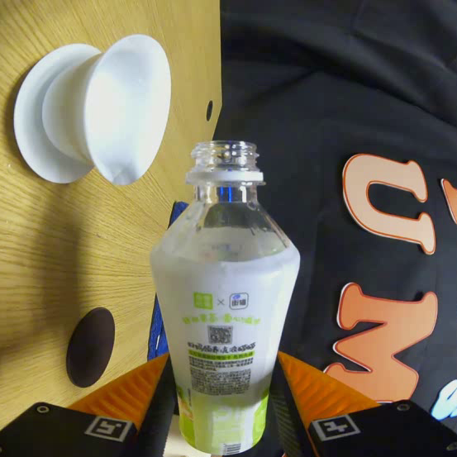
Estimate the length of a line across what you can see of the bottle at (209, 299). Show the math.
Physical size ≈ 5.1 cm
Edges: (161, 308), (294, 285)
Size in the image = √((294 - 161)² + (308 - 285)²) = 135 px
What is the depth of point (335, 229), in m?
0.599
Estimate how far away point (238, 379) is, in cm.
9.8
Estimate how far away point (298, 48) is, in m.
0.580
